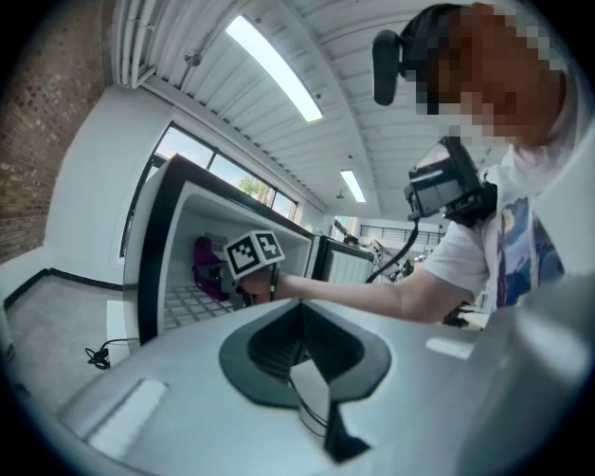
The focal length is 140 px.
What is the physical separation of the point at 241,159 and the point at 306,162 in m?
1.24

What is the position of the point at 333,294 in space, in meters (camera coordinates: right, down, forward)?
(0.061, 0.097, 0.233)

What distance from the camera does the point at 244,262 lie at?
0.752ft

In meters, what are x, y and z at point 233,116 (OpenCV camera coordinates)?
(-0.940, -1.777, 1.576)

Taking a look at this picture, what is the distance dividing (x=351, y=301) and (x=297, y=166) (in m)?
2.94

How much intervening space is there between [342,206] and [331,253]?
3958 mm

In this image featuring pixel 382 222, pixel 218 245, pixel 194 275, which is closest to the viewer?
pixel 194 275

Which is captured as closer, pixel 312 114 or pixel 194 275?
pixel 194 275

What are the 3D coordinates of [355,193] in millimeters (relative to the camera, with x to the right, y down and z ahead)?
(1115, -836, 2538)

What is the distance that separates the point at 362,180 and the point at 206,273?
3029mm

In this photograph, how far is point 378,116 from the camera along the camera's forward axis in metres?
1.16

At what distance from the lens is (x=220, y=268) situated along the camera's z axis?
0.26 meters

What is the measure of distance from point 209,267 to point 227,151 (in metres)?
2.63

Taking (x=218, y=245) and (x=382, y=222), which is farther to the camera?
(x=382, y=222)

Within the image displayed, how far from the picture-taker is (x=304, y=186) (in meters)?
3.57

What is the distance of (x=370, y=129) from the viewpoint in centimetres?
138.4

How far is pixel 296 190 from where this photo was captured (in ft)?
11.23

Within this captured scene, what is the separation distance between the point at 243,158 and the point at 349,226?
11.199 feet

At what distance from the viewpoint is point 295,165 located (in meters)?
2.71

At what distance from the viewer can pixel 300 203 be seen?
3.90m

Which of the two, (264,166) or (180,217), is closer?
(180,217)

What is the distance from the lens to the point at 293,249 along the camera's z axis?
1.418 feet

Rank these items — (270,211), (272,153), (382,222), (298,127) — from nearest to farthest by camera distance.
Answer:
1. (270,211)
2. (298,127)
3. (272,153)
4. (382,222)
